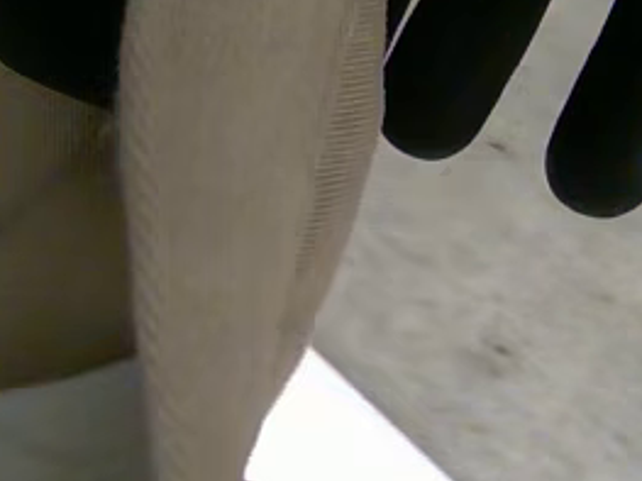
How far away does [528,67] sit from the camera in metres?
0.551

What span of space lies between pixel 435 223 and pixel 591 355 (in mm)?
116

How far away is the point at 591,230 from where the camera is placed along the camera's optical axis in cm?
54.5

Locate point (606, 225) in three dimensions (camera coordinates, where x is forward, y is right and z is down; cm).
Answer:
(54.2, 16.0, -0.9)

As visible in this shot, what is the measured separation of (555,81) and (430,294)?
5.65 inches

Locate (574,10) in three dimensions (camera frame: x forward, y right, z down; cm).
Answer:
(54.1, 14.4, -13.0)

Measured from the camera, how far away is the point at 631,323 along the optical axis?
1.771 feet

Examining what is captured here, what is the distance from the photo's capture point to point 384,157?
58.5cm

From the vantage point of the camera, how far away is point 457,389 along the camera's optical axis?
0.576 metres

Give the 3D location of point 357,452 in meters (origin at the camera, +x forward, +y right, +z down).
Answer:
(0.515, 0.019, 0.111)

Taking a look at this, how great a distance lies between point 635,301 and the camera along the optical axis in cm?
53.9

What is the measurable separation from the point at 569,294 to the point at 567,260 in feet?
0.064

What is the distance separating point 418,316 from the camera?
582mm

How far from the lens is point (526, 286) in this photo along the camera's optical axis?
55.9 centimetres

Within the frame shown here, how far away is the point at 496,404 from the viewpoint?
22.39 inches
